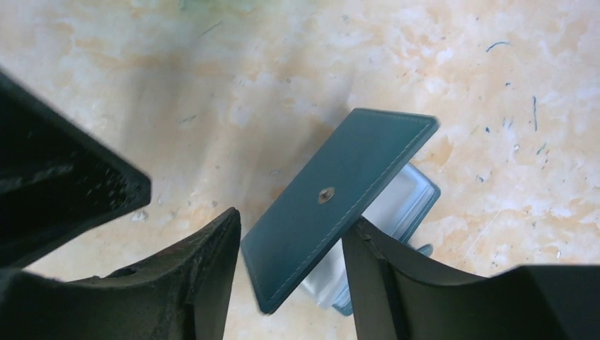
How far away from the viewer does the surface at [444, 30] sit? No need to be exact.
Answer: 8 in
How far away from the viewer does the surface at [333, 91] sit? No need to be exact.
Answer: 8 in
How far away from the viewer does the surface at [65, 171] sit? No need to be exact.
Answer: 4 in
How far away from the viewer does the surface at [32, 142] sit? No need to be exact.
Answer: 3 in
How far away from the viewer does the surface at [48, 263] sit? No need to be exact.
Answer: 7 in
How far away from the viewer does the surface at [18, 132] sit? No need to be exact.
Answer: 3 in
